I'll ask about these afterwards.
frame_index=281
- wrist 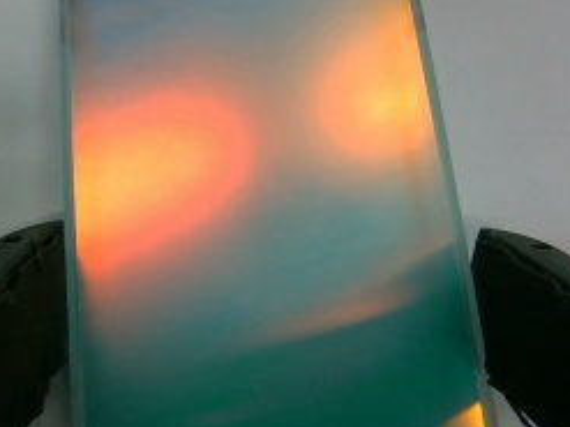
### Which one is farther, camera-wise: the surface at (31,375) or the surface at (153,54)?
The surface at (153,54).

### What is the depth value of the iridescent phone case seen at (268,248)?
About 9.6 cm.

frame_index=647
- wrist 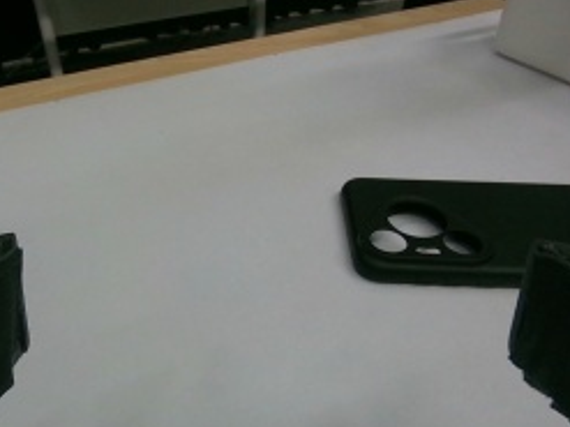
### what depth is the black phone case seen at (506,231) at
About 26.4 cm.

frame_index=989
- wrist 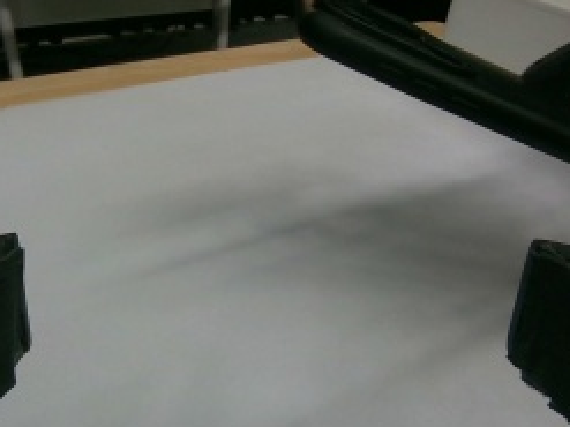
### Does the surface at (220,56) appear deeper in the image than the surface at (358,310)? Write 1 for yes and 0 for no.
1

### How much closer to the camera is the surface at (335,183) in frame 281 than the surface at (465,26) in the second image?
44.3 cm.

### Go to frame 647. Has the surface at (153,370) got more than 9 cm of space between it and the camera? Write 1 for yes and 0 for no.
1

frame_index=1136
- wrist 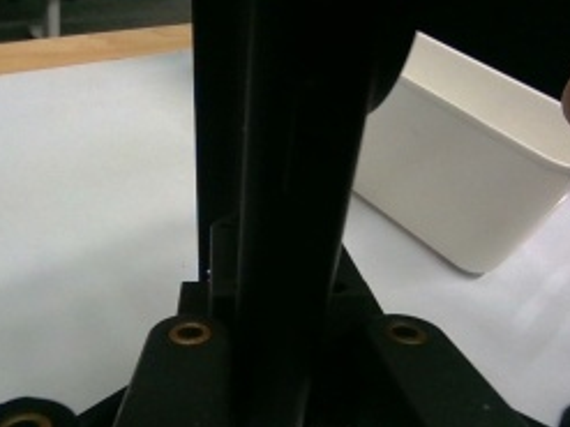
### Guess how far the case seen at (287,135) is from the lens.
About 5.7 cm.

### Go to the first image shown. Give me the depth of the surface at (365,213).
About 10.5 cm.

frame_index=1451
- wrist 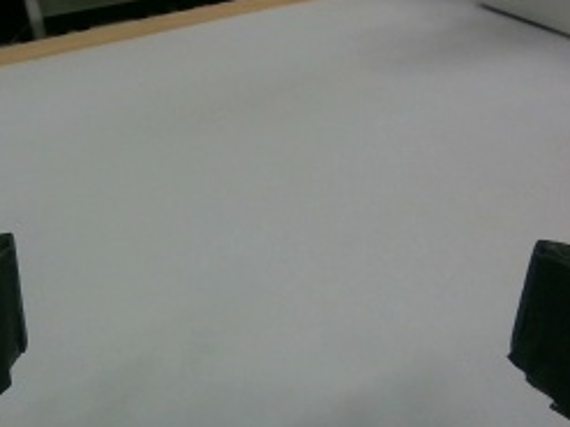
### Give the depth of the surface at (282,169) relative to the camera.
About 26.9 cm.

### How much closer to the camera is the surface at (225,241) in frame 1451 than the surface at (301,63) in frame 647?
22.9 cm.

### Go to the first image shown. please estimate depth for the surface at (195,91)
About 10.7 cm.

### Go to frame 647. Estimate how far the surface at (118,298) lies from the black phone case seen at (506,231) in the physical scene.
About 19.2 cm.

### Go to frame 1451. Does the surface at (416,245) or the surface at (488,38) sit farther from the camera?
The surface at (488,38).

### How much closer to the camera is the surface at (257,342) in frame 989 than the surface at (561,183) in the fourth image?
6.4 cm.

